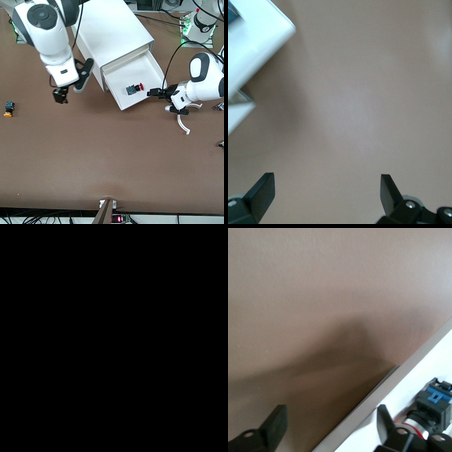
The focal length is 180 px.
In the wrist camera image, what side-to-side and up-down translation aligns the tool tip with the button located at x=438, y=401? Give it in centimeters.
You'd go 10 centimeters to the right and 0 centimeters up.
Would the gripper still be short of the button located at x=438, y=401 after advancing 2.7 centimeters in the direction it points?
No
